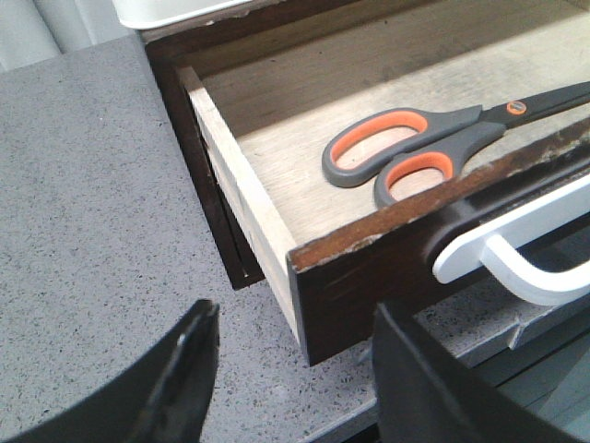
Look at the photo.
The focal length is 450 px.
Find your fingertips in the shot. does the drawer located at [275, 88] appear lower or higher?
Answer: Higher.
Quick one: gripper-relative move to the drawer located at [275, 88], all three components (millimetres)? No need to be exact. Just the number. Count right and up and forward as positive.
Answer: [-11, +36, +221]
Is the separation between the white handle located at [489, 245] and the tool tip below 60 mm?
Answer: No.
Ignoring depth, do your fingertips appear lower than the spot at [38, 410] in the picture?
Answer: No.
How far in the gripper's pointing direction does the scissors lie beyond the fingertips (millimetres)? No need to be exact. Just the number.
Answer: 170
